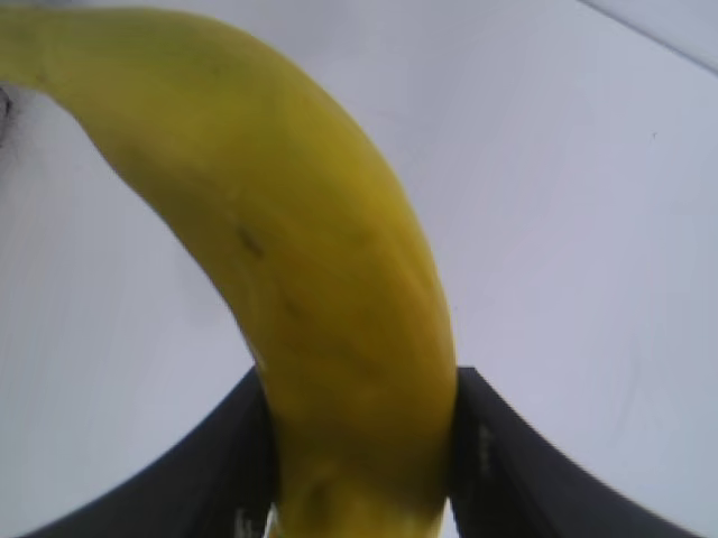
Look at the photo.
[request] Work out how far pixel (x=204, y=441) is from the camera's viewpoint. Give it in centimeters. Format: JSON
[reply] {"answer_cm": 8.6}
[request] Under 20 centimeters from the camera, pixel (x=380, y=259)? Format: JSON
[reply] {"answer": true}
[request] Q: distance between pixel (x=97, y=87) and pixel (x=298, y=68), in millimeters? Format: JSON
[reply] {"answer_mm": 235}
